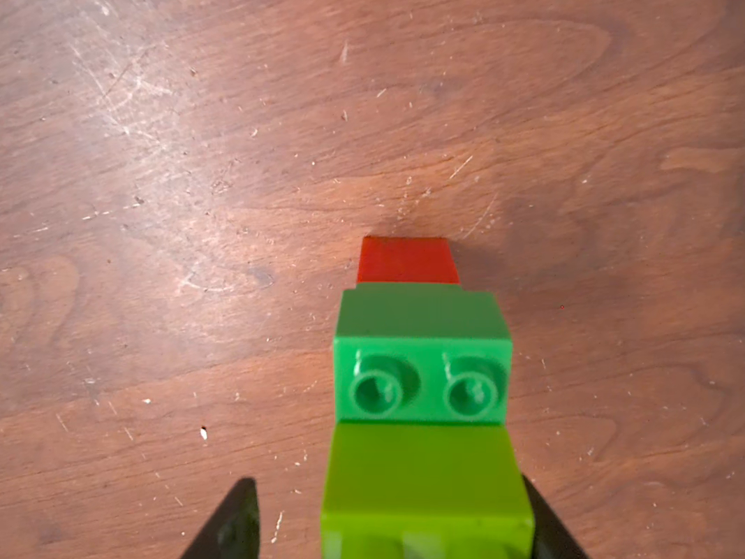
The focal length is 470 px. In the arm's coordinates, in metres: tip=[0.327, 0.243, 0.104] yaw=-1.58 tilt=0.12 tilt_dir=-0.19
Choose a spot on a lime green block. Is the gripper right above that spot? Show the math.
Lime green block: pixel (429, 515)
Where the gripper would land: (388, 505)
Error right in the image ~ 0.006 m
Error up in the image ~ 0.018 m (as if seen from straight overhead; perspective puts the point's pixel below the landing spot)
Image right, in the arm's axes = (cos(yaw), sin(yaw)) = (cos(-1.58), sin(-1.58)) = (-0.009, -1.000)
Image up, in the arm's axes = (-sin(yaw), cos(yaw)) = (1.000, -0.009)
Move = error right * image right + error up * image up = 0.006 * (-0.009, -1.000) + 0.018 * (1.000, -0.009) = (0.018, -0.006) m
Target = tip + move = (0.327, 0.243) + (0.018, -0.006) = (0.345, 0.237) m
Distance to move = sqrt(0.018**2 + (-0.006)**2) = 0.019 m
Lined up (within 0.02 m)? 0.019 < 0.02, so yes
